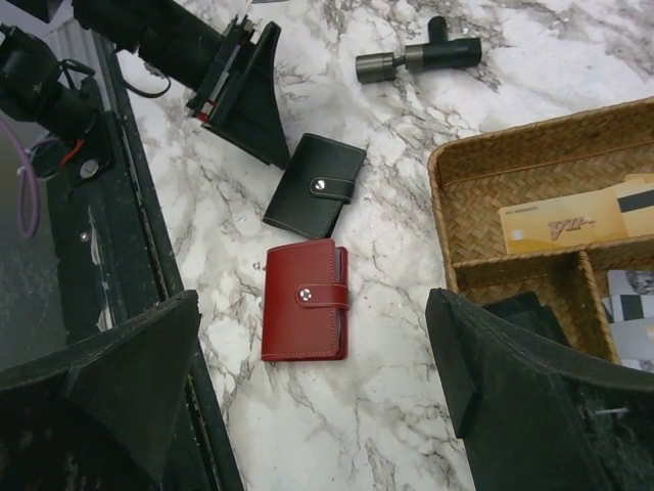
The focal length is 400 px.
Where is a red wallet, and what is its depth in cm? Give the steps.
Position in the image: (305, 296)
Endpoints: (305, 242), (305, 359)
Span in pixels = 359 - 242 = 117 px
True span ≈ 10.4 cm
Distance = focal length × true span / span in pixels = 400 × 10.4 / 117 = 35.6 cm
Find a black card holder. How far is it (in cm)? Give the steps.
Position in the image: (319, 181)
Endpoints: (296, 232), (338, 142)
Span in pixels = √((338 - 296)² + (232 - 142)²) = 99 px
True span ≈ 10.1 cm
Distance = focal length × true span / span in pixels = 400 × 10.1 / 99 = 40.8 cm
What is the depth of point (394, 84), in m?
0.43
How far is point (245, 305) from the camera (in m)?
0.39
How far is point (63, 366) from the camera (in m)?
0.08
